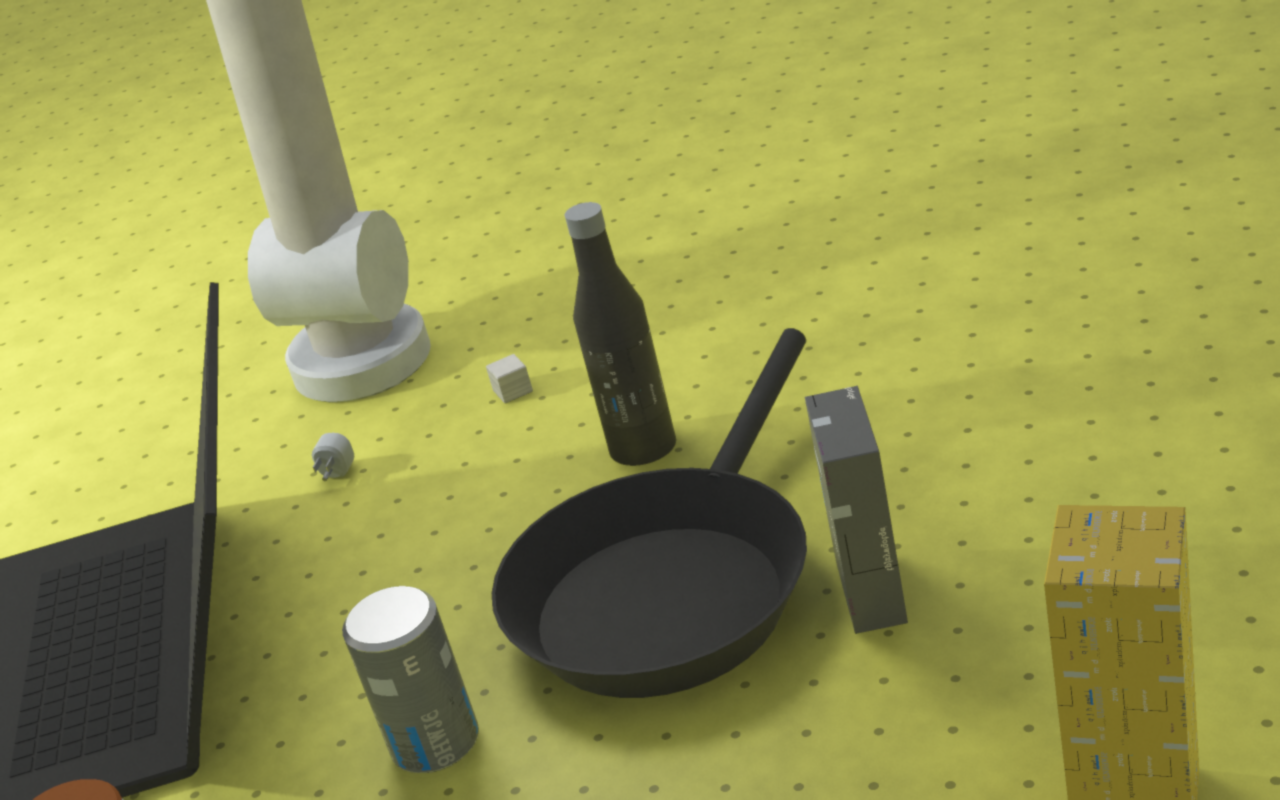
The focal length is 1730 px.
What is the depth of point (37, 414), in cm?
179.3
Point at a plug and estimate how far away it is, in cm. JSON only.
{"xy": [332, 456], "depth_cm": 155.0}
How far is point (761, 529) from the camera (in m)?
1.344
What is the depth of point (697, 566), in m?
1.344
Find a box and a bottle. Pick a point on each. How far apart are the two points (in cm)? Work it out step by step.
Box: at (1123, 652), depth ~ 95.0 cm
Bottle: at (617, 347), depth ~ 142.0 cm
Offset across the image ~ 33.6 cm
Depth offset = 142.0 - 95.0 = 47.0 cm
Straight-line distance = sqrt(offset across the image**2 + depth offset**2) = sqrt(33.6**2 + 47.0**2) = 57.8 cm
